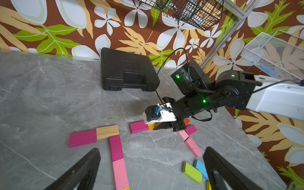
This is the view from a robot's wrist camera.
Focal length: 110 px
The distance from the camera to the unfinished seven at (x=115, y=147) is 11 inches.
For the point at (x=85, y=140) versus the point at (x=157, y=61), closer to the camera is the point at (x=85, y=140).
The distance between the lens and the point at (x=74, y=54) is 18 inches.
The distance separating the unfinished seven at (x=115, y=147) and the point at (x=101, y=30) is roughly 17 inches.
